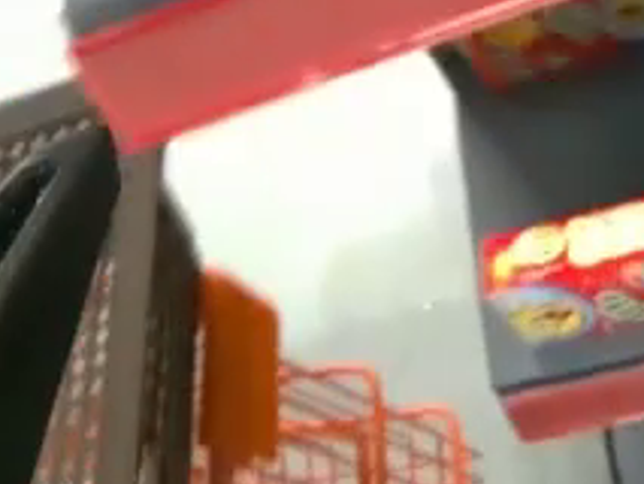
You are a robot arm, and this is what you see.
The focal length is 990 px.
Question: Which sits closer to the camera, the point at (x=204, y=164) or the point at (x=527, y=467), in this frame?
Answer: the point at (x=527, y=467)

Question: Is it the case that the point at (x=569, y=49) is closer to the camera than the point at (x=140, y=252)? Reply YES or NO.
Answer: NO

Question: Which is farther from the spot the photo was taken from, the point at (x=458, y=319) or the point at (x=509, y=322)?
Answer: the point at (x=458, y=319)

